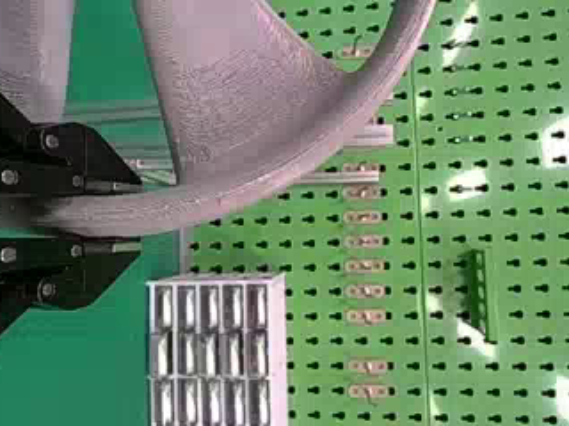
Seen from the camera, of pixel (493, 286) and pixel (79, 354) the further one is pixel (493, 286).
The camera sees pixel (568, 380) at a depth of 70 centimetres.
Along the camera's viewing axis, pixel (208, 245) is 83 centimetres out.
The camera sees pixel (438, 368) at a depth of 74 centimetres.
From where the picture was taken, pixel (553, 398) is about 70 centimetres away.
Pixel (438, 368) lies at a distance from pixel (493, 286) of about 20 centimetres.
